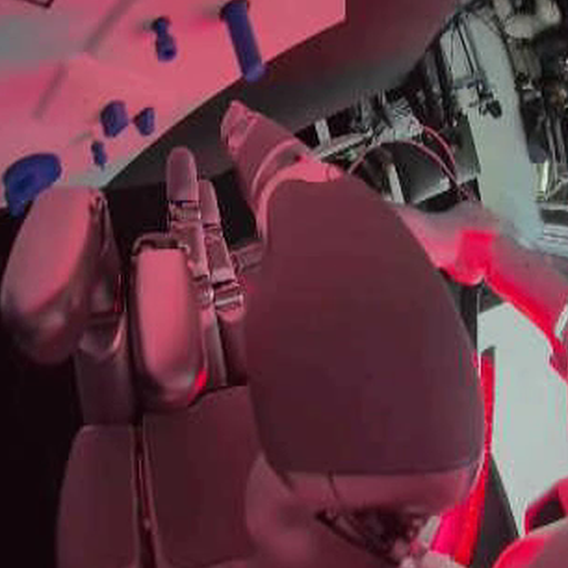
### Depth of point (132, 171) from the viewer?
13.0 inches

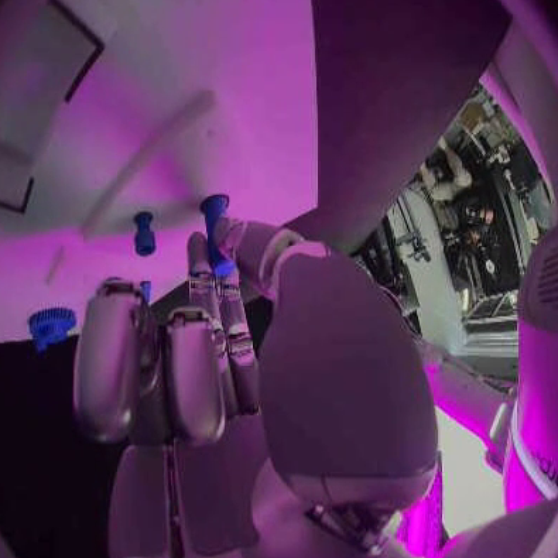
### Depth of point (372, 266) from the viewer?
24.8 inches

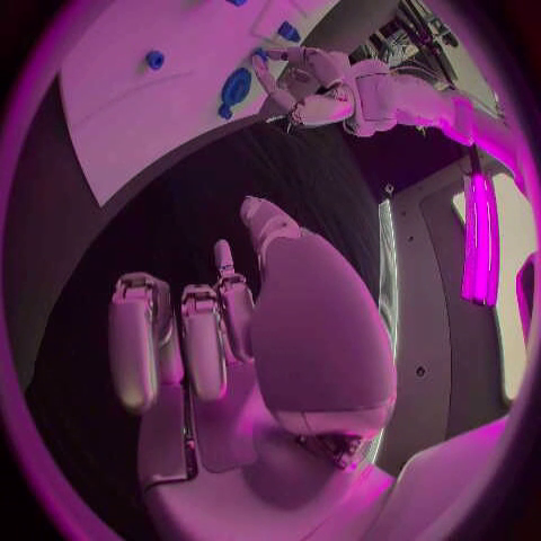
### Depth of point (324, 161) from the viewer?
51.6 inches

